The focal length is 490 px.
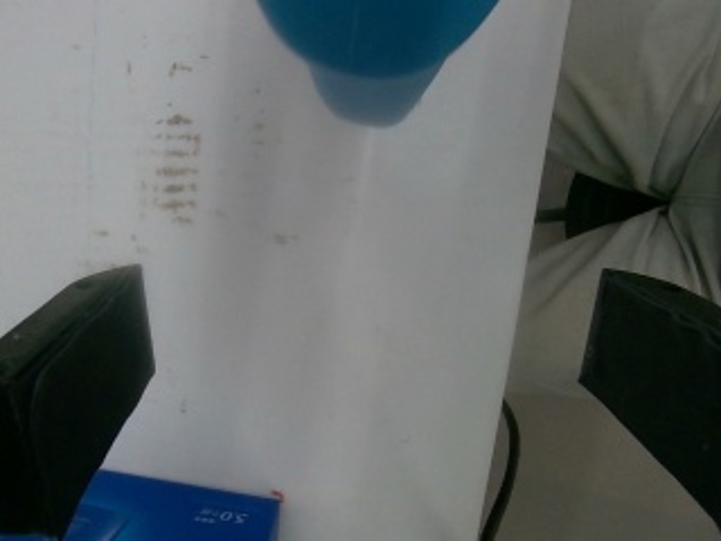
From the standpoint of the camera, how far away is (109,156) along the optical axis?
31.9 centimetres

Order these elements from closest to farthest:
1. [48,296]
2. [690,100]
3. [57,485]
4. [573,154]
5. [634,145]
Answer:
[57,485], [48,296], [690,100], [634,145], [573,154]

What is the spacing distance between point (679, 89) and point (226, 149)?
14.67 inches

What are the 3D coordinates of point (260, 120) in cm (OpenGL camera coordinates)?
(-6.6, 9.8, -31.6)

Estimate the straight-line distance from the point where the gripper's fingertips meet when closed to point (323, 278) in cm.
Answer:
21.8

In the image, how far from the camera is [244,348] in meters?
0.337

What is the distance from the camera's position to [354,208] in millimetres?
324

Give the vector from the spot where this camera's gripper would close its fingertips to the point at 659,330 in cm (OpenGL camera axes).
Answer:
(4.6, -0.2, 3.4)

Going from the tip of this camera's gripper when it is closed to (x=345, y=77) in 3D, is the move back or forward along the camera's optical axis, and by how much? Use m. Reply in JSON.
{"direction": "back", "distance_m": 0.024}

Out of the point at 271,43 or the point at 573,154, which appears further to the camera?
the point at 573,154

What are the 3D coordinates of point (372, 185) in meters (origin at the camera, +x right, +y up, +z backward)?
(0.007, 0.055, -0.322)

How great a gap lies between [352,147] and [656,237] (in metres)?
0.331

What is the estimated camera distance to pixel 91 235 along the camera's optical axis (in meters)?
0.326

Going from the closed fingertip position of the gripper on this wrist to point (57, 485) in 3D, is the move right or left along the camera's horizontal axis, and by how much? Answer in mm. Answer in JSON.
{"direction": "left", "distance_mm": 42}

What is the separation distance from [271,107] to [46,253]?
190mm

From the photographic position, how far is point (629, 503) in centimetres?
107.6

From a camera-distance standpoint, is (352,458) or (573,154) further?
(573,154)

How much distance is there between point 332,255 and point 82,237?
176 millimetres

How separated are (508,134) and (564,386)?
0.924 feet

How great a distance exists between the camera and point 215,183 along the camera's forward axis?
321mm

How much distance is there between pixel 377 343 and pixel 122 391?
26.0 cm

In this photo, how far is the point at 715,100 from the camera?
16.63 inches

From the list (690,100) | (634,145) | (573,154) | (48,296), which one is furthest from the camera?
(573,154)

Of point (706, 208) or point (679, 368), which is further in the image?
point (706, 208)

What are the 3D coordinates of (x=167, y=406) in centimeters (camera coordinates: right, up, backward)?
(-14.0, -9.9, -34.3)

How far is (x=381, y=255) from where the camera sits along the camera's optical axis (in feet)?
1.077

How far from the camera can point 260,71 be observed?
311 millimetres
